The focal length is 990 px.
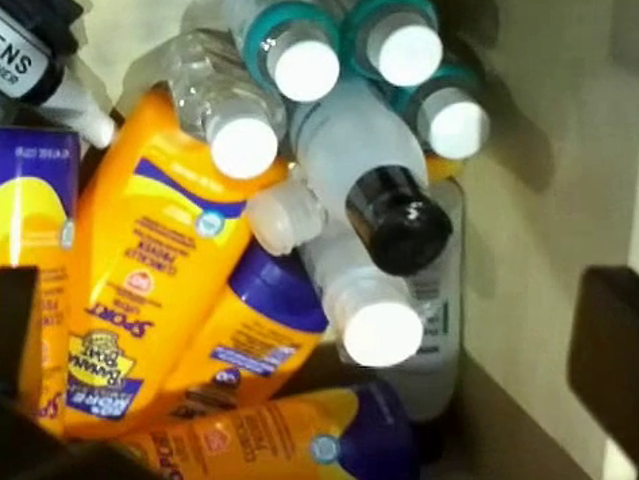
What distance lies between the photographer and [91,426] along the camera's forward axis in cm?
36.7

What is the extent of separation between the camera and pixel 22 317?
13.4cm

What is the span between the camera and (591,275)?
0.164 meters

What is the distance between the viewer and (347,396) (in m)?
0.396

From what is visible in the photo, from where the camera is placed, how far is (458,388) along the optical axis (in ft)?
1.436

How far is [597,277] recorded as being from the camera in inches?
6.39

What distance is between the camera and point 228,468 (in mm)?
370

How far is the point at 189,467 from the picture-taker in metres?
0.368

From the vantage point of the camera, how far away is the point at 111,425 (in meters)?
0.372
